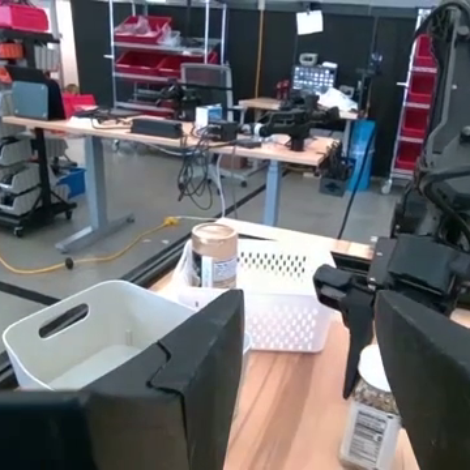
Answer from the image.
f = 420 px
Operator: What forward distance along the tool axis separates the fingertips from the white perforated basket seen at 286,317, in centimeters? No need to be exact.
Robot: 33 cm
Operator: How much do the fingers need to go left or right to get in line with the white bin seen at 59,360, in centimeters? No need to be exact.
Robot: Left 23 cm
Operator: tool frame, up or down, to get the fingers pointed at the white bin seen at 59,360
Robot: Down
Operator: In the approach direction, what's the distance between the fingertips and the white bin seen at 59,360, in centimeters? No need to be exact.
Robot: 26 cm
